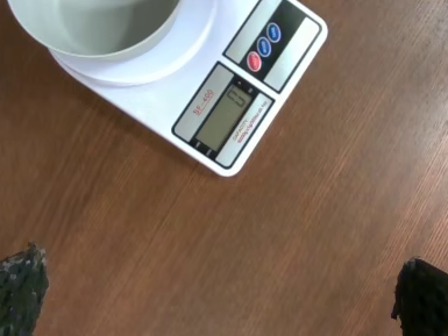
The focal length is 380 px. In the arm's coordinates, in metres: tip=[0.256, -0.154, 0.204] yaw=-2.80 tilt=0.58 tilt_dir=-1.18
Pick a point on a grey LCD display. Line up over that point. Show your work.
Grey LCD display: at (235, 101)
Where the gripper would land: (233, 218)
Offset right in the image ≈ 0.002 m
Offset up in the image ≈ 0.092 m
Image right, in the arm's axes = (cos(yaw), sin(yaw)) = (cos(-2.80), sin(-2.80)) = (-0.942, -0.335)
Image up, in the arm's axes = (-sin(yaw), cos(yaw)) = (0.335, -0.942)
Move = offset right × image right + offset up × image up = 0.002 × (-0.942, -0.335) + 0.092 × (0.335, -0.942) = (0.029, -0.087) m
Goal = tip + move = (0.256, -0.154) + (0.029, -0.087) = (0.285, -0.241) m
Length of the move = √(0.029² + (-0.087)²) = 0.092 m
Lined up to begin with (within 0.02 m)? 0.092 ≥ 0.02, so no
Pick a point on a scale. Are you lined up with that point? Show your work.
Scale: at (205, 88)
Where the gripper would land: (233, 218)
Offset right in the image ≈ -0.022 m
Offset up in the image ≈ 0.101 m
Image right, in the arm's axes = (cos(yaw), sin(yaw)) = (cos(-2.80), sin(-2.80)) = (-0.942, -0.335)
Image up, in the arm's axes = (-sin(yaw), cos(yaw)) = (0.335, -0.942)
Move = offset right × image right + offset up × image up = -0.022 × (-0.942, -0.335) + 0.101 × (0.335, -0.942) = (0.055, -0.088) m
Goal = tip + move = (0.256, -0.154) + (0.055, -0.088) = (0.311, -0.242) m
Length of the move = √(0.055² + (-0.088)²) = 0.104 m
Lined up (within 0.02 m)? 0.104 ≥ 0.02, so no
